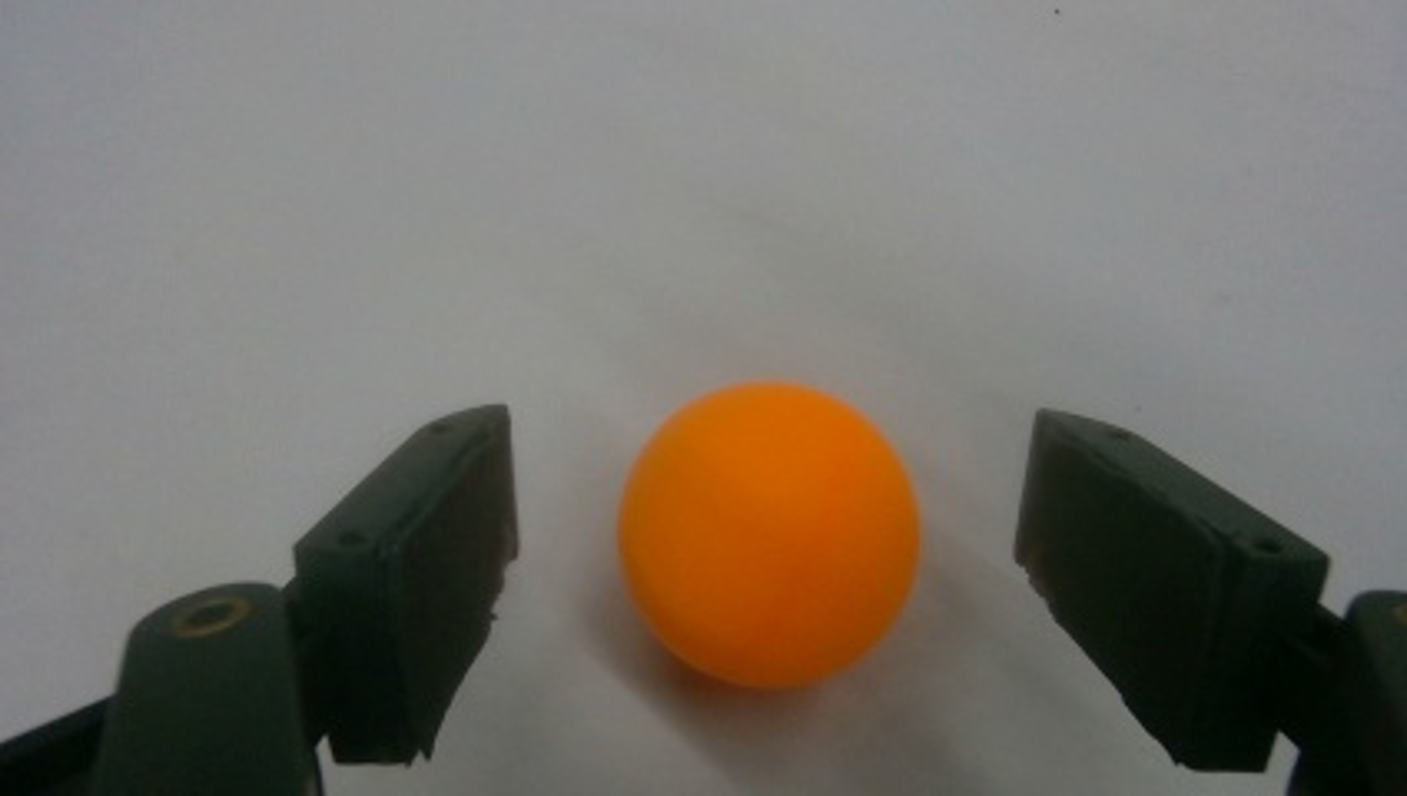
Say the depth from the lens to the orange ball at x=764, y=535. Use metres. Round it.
It's about 0.09 metres away.
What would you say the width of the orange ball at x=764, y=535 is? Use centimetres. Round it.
Just about 4 centimetres.
